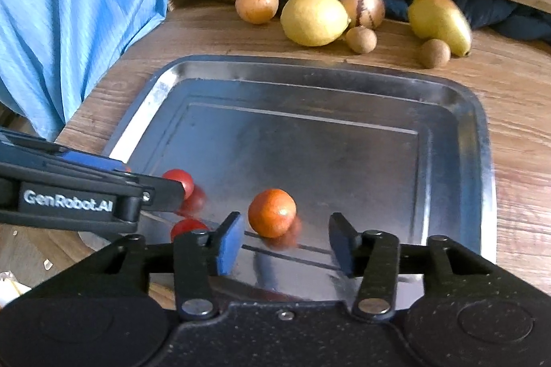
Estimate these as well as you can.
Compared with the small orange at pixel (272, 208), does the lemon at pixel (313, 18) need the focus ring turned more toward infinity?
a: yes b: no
a
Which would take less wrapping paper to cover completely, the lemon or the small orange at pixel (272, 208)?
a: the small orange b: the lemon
a
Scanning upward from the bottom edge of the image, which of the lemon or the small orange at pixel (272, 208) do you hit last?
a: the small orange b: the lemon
b
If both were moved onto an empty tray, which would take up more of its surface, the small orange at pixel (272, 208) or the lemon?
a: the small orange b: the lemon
b
